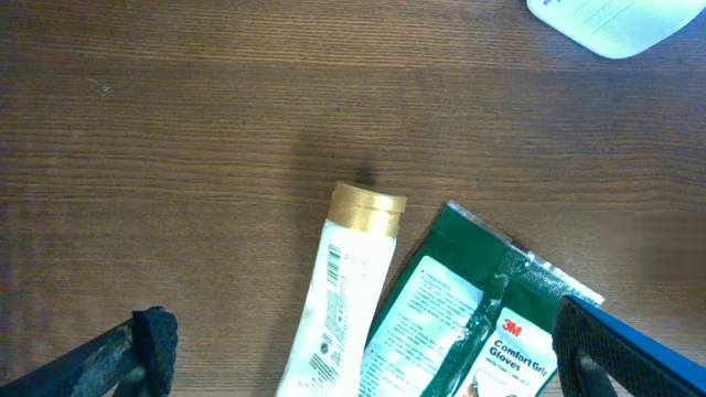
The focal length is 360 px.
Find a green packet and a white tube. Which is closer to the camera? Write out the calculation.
Green packet: at (459, 336), depth ≈ 25.9 cm
White tube: at (359, 235), depth ≈ 21.8 cm
Comparison: 21.8 < 25.9
Answer: white tube
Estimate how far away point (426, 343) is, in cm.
26.0
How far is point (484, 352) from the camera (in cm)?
25.7
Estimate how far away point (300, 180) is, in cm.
26.7
